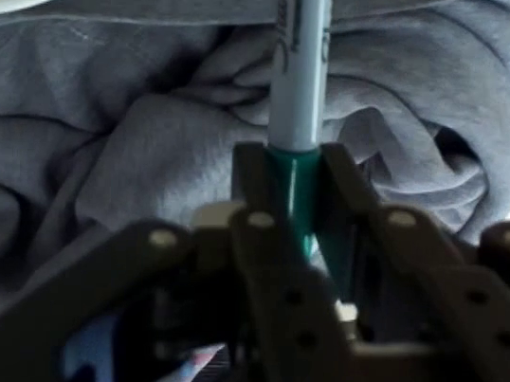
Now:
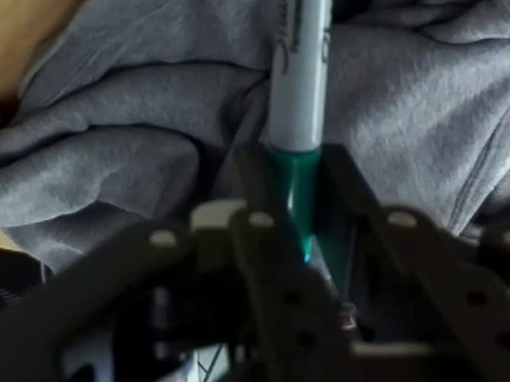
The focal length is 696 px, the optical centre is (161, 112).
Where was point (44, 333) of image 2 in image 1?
on the gripper
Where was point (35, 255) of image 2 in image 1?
out of view
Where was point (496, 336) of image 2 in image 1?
on the gripper
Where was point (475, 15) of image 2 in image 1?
[274, 100]
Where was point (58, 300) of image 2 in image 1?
on the gripper
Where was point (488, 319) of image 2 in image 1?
on the gripper
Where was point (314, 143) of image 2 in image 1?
on the gripper
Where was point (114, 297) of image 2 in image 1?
on the gripper
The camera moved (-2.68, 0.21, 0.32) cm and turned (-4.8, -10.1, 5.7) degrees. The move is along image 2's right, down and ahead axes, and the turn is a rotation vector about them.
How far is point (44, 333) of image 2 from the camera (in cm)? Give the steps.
In image 1: it moves with the camera, so can't triangulate
Depth by eye: about 9.6 cm
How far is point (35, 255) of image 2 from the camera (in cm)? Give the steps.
In image 1: out of view, so can't triangulate
Depth by eye: about 50.2 cm
